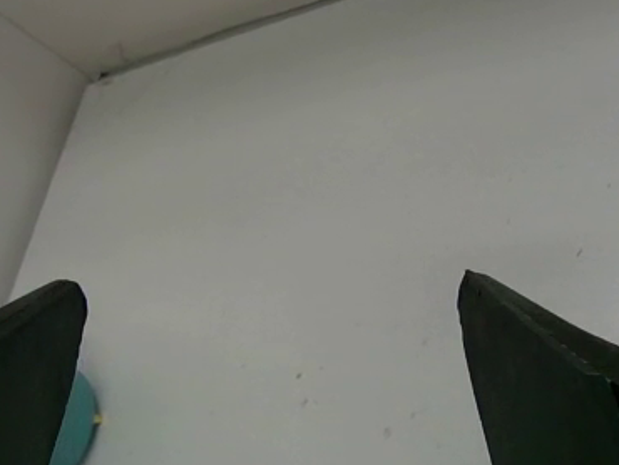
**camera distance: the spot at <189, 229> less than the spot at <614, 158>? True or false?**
False.

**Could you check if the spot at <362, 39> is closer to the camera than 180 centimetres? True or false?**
True.

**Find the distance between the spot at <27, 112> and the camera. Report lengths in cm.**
105.1 centimetres.

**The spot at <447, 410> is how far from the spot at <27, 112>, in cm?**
83.1 centimetres.

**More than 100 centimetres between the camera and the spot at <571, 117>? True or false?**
False.

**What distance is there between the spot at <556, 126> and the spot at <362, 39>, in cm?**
28.6 centimetres.

